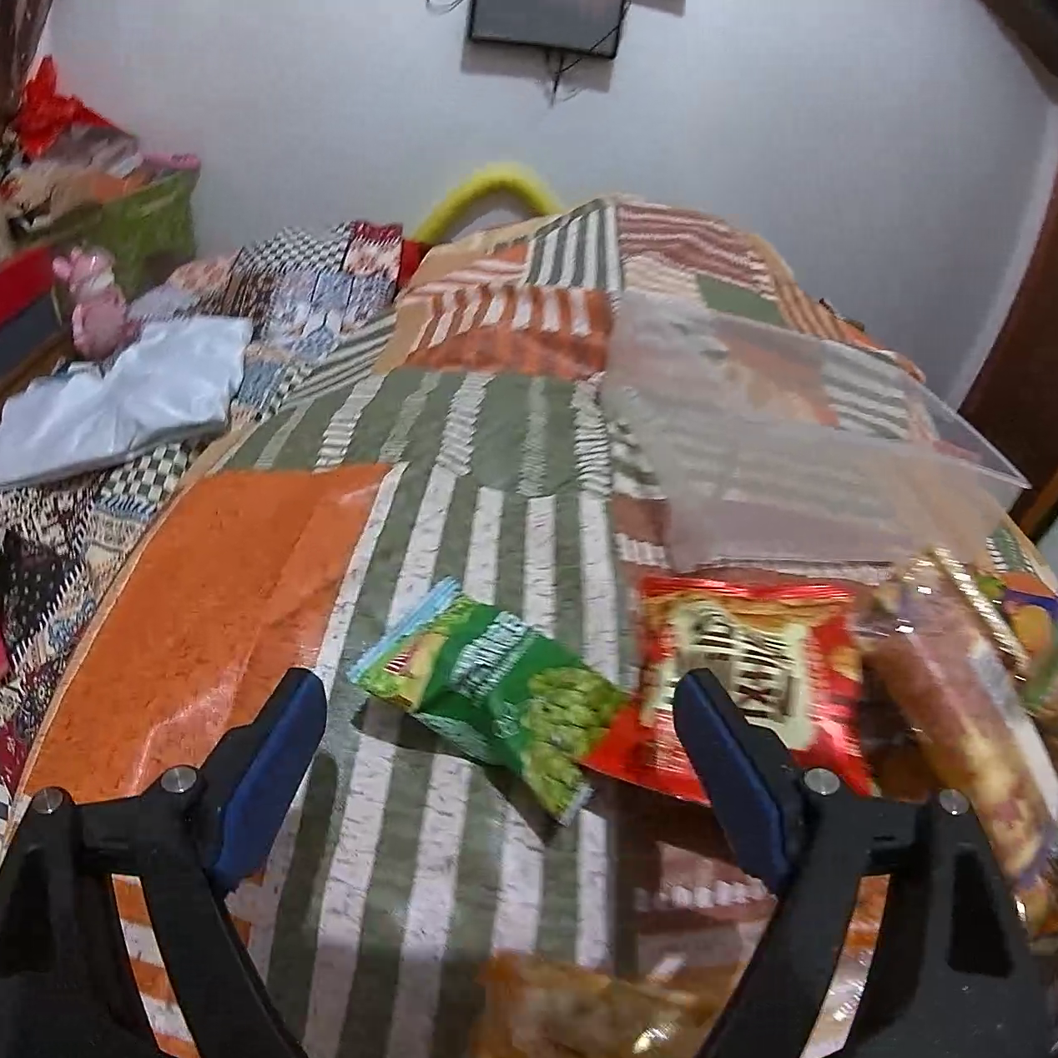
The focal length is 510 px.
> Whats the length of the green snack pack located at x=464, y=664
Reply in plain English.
I'd say 2.7 inches.
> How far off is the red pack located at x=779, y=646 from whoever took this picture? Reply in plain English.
About 5.7 inches from the camera.
